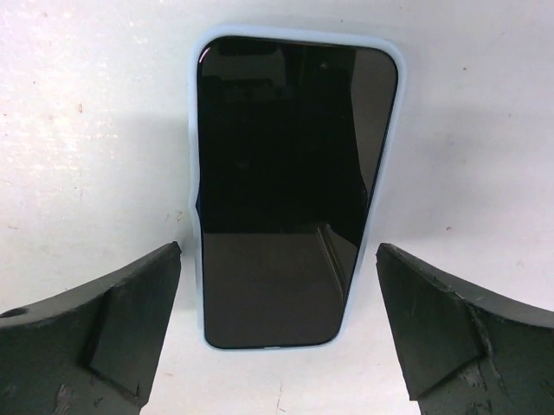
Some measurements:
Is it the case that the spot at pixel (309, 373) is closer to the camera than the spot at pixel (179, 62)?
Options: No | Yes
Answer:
No
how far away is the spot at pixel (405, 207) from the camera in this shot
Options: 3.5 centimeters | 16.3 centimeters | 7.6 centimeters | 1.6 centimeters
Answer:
16.3 centimeters
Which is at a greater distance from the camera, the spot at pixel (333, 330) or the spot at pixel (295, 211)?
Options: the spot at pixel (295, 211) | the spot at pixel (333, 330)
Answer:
the spot at pixel (333, 330)
